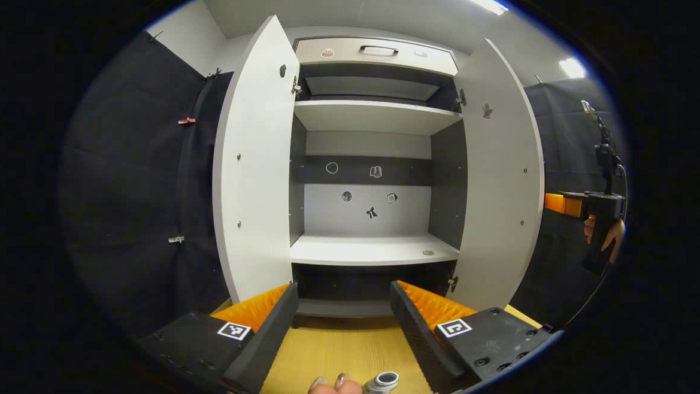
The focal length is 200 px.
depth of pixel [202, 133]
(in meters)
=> Close to 0.790 m.
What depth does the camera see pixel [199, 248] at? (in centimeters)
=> Looks like 80.4 cm.
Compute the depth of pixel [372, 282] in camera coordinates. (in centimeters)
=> Maybe 65.9 cm.
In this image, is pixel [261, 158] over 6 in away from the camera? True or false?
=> true
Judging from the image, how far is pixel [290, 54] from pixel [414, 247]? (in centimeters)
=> roughly 71.4 cm
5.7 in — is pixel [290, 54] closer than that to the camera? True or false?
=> false
